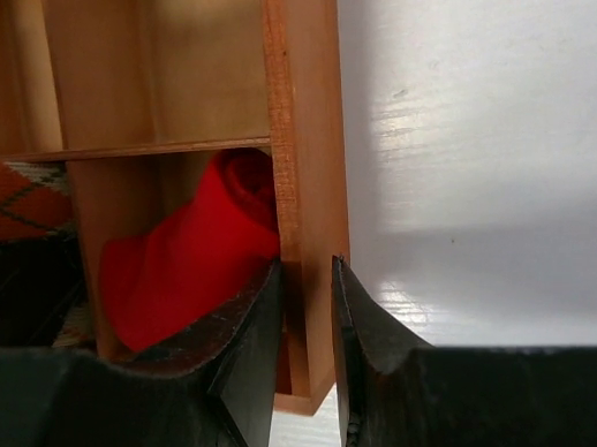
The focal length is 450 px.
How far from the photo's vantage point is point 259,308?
0.109 meters

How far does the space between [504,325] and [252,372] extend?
105 mm

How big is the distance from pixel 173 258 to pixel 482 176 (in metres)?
0.111

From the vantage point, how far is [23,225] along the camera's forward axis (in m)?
0.178

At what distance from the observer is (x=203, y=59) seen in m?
0.188

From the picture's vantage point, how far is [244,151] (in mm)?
155

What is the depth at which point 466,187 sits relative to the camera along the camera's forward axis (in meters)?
0.157

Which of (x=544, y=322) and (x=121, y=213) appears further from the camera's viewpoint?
(x=121, y=213)

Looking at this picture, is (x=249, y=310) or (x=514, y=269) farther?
(x=514, y=269)

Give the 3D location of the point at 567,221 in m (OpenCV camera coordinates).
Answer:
(0.090, -0.001, 0.146)

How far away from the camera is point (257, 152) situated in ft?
0.516

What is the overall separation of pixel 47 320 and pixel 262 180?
0.322ft

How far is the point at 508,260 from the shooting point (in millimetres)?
156

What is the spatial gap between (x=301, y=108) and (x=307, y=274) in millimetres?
51

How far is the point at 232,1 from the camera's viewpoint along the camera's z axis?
178mm

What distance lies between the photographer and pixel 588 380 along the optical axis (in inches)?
1.24

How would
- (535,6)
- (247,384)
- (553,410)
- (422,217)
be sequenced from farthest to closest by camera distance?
(422,217)
(535,6)
(247,384)
(553,410)

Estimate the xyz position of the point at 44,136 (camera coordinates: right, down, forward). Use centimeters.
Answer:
(-12.8, -4.4, 23.3)

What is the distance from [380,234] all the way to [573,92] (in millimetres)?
81

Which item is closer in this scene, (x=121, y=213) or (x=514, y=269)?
(x=514, y=269)

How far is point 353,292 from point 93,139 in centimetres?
12.2

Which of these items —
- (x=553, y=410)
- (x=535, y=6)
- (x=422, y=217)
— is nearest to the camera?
(x=553, y=410)

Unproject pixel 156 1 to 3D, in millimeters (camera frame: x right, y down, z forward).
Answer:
(-60, -94, 191)
